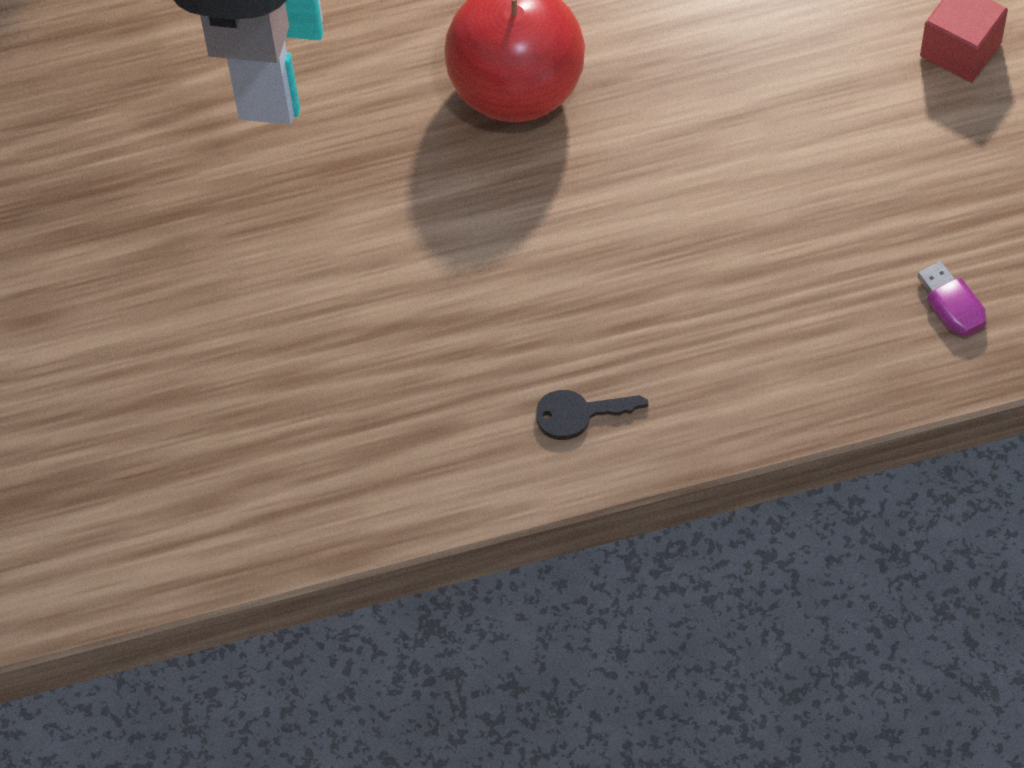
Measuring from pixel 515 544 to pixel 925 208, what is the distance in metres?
0.245

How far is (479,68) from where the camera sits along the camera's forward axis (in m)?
1.555

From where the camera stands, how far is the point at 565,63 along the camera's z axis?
5.117 feet

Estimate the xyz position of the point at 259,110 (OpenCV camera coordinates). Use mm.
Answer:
(-102, -110, 1426)

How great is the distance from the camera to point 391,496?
149.6cm

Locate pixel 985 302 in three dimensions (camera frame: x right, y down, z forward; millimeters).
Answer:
(206, -35, 1544)

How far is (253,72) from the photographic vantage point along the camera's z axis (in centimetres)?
140.8

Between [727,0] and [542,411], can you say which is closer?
[542,411]

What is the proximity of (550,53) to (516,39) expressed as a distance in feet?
0.054

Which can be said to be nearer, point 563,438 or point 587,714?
point 563,438

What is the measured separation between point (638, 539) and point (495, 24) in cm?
103.7

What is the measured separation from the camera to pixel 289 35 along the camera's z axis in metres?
1.460

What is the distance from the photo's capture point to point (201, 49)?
5.307 ft

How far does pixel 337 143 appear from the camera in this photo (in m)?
1.590

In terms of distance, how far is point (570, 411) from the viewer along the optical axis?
1.513 meters

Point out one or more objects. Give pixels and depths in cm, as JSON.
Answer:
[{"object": "USB stick", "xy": [953, 300], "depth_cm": 153.5}, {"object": "cube", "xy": [963, 35], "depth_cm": 158.5}]

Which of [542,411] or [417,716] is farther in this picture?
[417,716]

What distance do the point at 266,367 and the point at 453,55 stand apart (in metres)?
0.163
